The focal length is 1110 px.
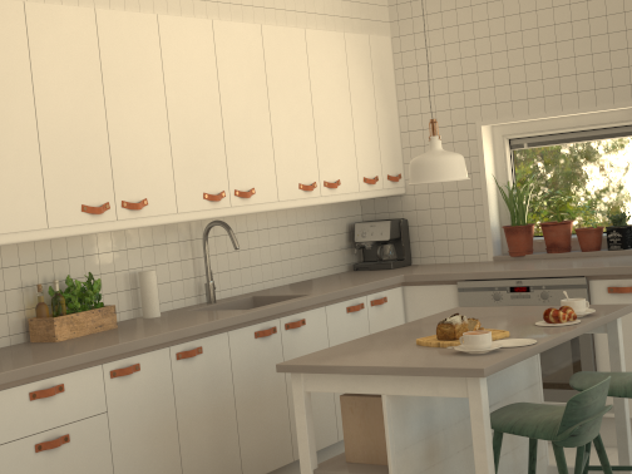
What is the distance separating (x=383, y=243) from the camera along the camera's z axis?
22.1 feet

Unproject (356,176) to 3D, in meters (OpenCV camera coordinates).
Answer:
(0.23, -0.35, 6.39)

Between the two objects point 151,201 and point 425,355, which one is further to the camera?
point 151,201

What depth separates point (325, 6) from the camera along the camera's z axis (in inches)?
245

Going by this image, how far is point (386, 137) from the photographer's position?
22.0ft

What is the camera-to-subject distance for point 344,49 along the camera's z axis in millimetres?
6354

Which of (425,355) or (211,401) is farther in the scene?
(211,401)

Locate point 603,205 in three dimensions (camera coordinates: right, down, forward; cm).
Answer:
(161, -18, 639)

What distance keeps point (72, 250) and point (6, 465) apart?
1312 mm

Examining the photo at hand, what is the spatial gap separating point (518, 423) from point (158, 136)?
217cm

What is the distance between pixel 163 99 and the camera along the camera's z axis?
16.5 feet

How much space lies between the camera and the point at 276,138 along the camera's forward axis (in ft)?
18.9

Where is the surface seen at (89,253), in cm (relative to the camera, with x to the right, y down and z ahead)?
(-104, 8, 505)

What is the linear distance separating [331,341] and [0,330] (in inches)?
69.9

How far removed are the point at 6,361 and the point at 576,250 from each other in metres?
3.55

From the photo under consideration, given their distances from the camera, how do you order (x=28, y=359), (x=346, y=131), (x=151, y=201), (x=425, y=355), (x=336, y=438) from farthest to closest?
1. (x=346, y=131)
2. (x=336, y=438)
3. (x=151, y=201)
4. (x=28, y=359)
5. (x=425, y=355)

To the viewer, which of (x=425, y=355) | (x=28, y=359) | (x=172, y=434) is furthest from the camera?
(x=172, y=434)

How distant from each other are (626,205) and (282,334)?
87.3 inches

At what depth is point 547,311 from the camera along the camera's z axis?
4279 mm

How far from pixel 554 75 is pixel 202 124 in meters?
2.15

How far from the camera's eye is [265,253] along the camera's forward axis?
618 cm

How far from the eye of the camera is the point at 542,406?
3852 mm

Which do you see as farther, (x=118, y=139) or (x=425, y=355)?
(x=118, y=139)
